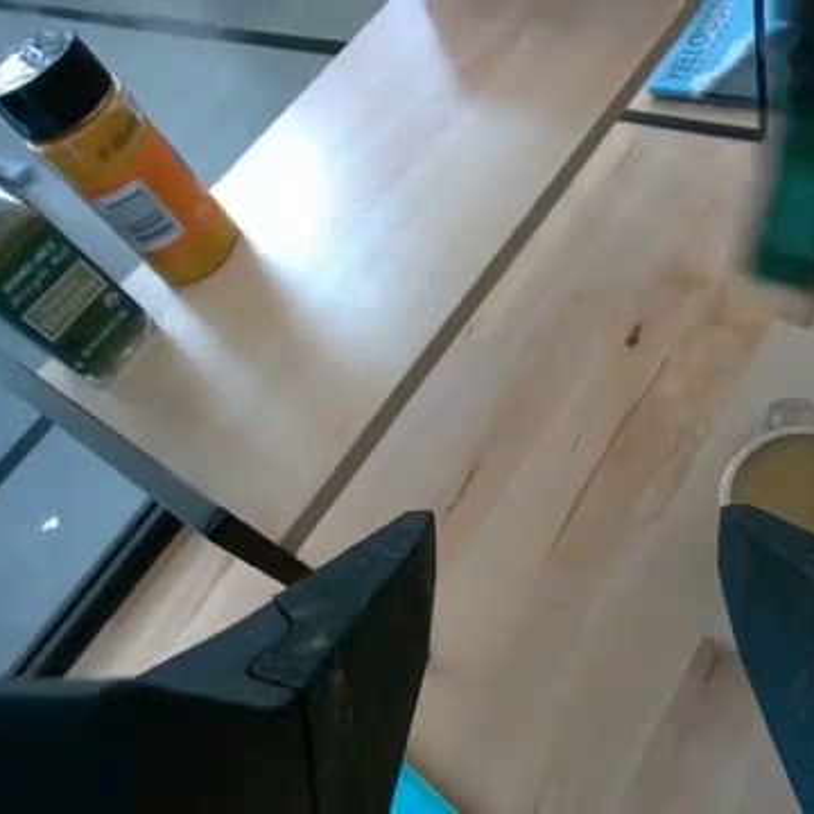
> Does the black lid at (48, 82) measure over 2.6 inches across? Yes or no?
no
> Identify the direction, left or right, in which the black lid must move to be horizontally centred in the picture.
right
